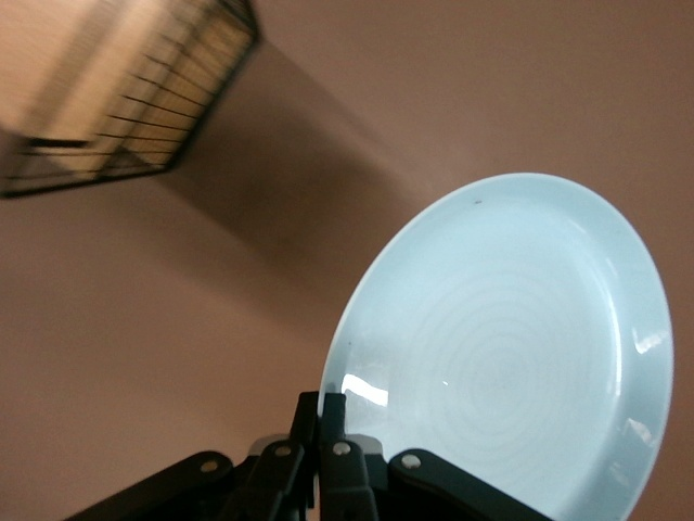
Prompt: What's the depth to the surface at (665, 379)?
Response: 19.6 cm

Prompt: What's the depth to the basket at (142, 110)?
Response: 26.1 cm

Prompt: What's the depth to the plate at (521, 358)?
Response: 18.7 cm

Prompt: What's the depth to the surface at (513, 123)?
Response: 42.8 cm

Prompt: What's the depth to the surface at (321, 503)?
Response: 8.8 cm

